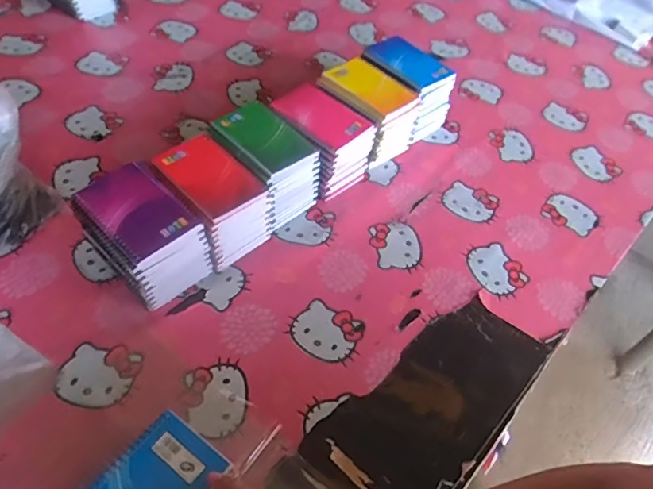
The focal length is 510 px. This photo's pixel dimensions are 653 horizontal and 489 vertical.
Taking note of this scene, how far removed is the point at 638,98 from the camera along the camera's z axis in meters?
1.05

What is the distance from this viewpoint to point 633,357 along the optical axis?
1.67 metres

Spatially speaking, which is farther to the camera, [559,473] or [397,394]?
[397,394]

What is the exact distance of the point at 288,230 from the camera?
0.72m

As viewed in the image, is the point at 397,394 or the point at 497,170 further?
the point at 497,170

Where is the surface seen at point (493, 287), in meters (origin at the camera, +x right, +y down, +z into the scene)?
(0.226, 0.058, 0.692)

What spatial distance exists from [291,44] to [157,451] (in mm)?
833

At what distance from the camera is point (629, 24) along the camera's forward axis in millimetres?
1212

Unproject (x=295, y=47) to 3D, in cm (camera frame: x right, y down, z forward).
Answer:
(-6.2, -39.8, 103.2)

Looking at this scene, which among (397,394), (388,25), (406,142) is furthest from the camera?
(388,25)

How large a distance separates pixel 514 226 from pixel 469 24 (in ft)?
1.90

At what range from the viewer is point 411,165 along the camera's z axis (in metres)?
0.82

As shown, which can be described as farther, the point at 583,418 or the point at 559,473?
the point at 583,418

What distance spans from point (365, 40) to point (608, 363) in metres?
1.37

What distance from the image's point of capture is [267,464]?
1.712 ft

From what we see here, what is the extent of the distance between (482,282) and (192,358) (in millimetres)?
390

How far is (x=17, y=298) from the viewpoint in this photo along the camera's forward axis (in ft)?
2.00

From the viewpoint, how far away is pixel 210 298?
25.01 inches

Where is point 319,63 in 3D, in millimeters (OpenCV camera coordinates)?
(-13, -351, 991)

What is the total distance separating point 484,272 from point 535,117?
0.41 meters

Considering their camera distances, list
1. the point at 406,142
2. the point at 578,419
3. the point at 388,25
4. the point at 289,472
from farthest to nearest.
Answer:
the point at 578,419, the point at 388,25, the point at 406,142, the point at 289,472

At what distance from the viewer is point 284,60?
99.3 centimetres

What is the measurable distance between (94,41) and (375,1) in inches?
23.91
